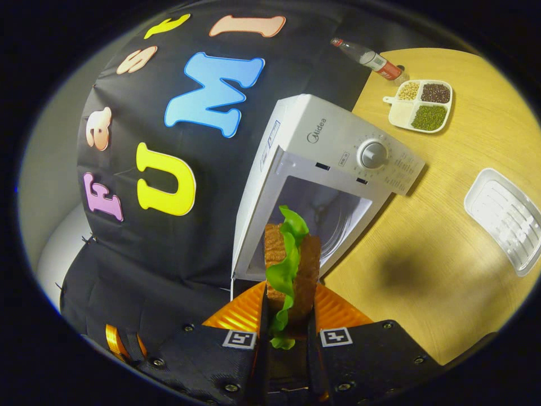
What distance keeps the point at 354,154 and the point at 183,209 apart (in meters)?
0.688

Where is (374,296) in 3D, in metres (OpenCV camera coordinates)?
(0.199, 0.210, 0.265)

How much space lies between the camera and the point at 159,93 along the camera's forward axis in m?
0.446

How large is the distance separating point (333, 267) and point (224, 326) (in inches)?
16.46

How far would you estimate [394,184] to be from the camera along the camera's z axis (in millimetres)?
234

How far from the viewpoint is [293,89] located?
47.5 cm

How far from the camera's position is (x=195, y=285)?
817 millimetres

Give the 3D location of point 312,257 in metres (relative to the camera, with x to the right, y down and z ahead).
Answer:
(0.027, 0.041, 0.113)

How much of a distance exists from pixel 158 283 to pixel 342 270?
904mm

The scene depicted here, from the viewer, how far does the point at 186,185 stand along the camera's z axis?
64.0 cm

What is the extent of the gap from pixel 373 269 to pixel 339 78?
639 millimetres

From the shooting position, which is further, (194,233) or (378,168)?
(194,233)

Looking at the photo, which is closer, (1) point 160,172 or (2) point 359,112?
(2) point 359,112

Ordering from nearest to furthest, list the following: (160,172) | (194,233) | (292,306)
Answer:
1. (292,306)
2. (160,172)
3. (194,233)

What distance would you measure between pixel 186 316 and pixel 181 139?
40.25 inches

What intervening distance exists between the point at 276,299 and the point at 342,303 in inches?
1.68

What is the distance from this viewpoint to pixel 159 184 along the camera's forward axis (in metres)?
0.637

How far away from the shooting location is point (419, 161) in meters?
0.205

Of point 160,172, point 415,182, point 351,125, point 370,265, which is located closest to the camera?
point 351,125

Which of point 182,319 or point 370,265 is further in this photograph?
point 182,319

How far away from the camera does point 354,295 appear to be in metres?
0.319

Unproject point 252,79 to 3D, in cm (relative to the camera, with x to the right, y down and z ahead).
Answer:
(-7.1, -45.8, 45.8)

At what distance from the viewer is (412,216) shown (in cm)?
24.0
